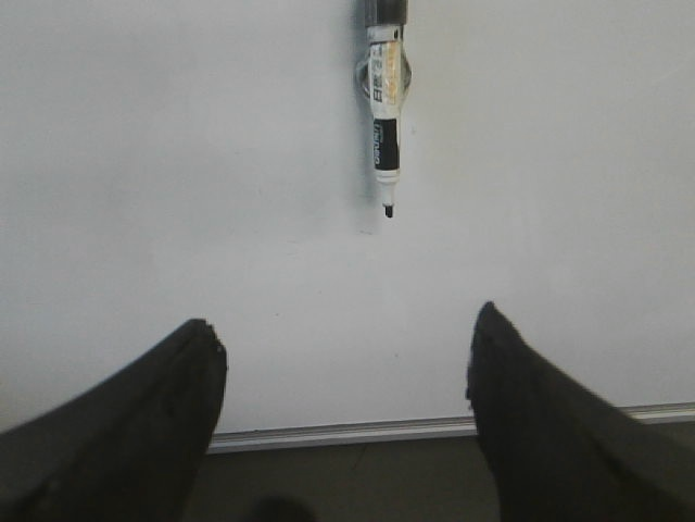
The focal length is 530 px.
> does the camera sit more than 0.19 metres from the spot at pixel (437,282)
yes
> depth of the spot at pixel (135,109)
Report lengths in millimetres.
around 304 millimetres
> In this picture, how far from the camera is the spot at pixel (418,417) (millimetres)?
around 408 millimetres
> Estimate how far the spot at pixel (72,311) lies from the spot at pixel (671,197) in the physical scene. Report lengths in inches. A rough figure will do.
around 16 inches
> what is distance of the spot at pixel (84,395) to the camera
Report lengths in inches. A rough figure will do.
around 3 inches
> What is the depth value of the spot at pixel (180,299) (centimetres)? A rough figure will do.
around 36 centimetres
